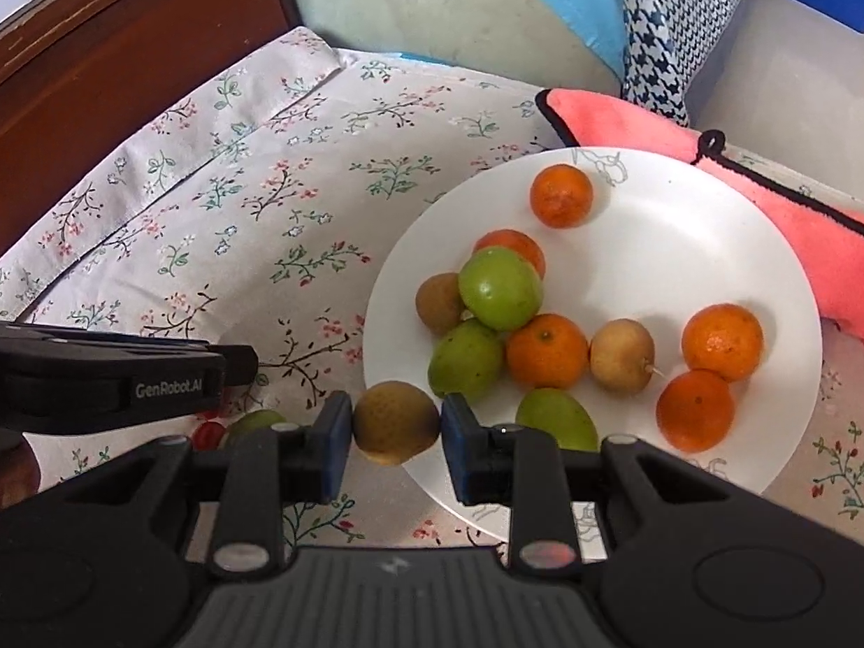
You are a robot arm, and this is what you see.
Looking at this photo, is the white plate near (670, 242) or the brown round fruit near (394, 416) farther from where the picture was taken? The white plate.
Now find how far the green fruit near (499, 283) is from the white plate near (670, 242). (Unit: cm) 10.2 centimetres.
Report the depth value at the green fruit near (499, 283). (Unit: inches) 7.4 inches.
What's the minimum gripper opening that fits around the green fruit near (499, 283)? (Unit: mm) 32 millimetres.
